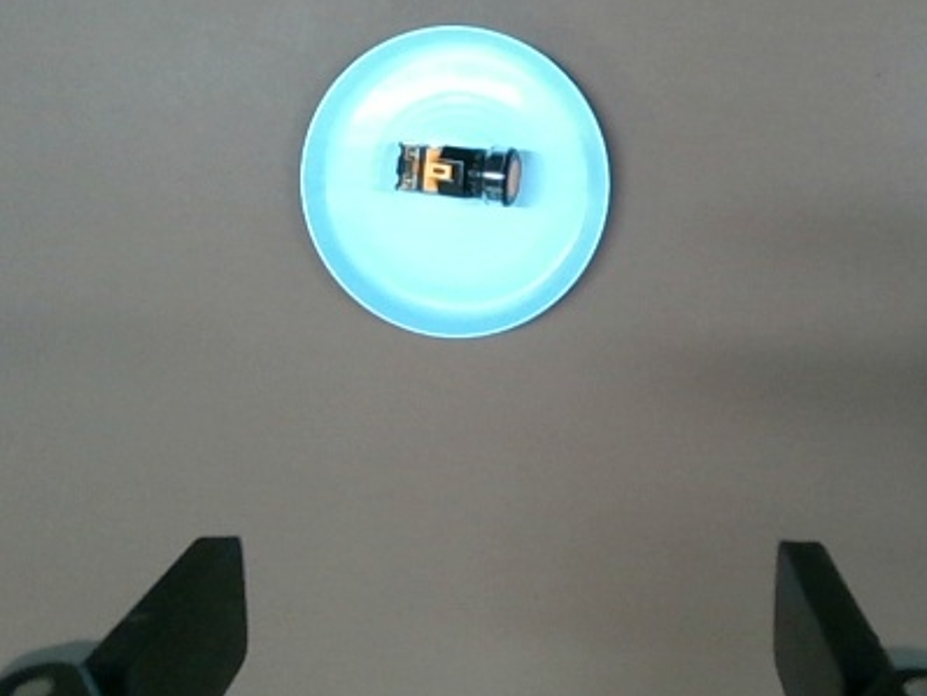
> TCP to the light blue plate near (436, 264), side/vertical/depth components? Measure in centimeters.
About 7 cm to the left, 2 cm up and 40 cm forward.
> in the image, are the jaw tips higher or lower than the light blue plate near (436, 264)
In the image, the jaw tips appear lower than the light blue plate near (436, 264).
